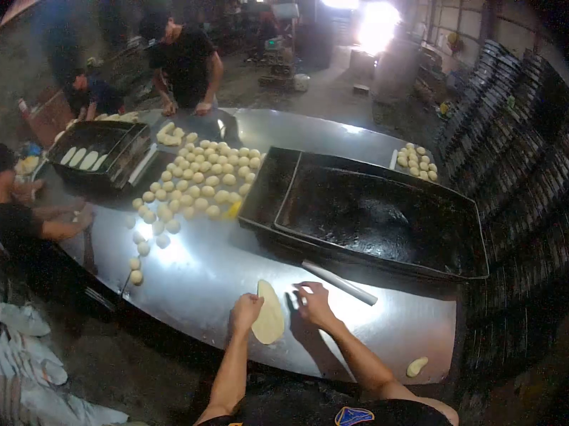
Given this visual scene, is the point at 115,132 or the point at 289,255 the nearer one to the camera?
the point at 289,255

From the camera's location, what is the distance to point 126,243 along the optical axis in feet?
2.271

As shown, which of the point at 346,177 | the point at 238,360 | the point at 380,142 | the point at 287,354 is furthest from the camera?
the point at 380,142

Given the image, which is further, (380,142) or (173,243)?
(380,142)

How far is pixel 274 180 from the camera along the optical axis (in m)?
0.729

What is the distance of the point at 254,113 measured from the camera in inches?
49.15

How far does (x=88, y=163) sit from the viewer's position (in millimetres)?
798

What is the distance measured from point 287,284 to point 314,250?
13.6 centimetres

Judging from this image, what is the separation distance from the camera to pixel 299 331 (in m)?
0.562

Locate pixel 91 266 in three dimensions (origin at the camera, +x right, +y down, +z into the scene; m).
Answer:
(-0.835, 0.230, 0.651)

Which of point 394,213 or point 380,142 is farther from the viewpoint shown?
point 380,142

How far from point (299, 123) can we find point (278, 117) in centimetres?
14.4

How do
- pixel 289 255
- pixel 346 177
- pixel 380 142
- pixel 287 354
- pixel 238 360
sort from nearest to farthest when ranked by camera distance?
1. pixel 238 360
2. pixel 287 354
3. pixel 289 255
4. pixel 346 177
5. pixel 380 142

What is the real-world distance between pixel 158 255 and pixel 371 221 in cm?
75.6

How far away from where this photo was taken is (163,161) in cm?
103.5

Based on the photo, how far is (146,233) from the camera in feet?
2.391

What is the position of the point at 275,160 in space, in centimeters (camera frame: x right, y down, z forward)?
(-3.2, -18.7, 76.3)

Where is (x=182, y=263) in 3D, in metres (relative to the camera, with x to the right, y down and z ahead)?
(-0.346, 0.173, 0.677)

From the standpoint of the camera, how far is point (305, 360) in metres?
0.515

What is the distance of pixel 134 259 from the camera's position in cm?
66.6

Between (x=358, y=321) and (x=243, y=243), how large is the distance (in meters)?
0.453

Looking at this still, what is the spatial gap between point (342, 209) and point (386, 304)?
1.169ft

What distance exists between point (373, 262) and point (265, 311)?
1.187 ft
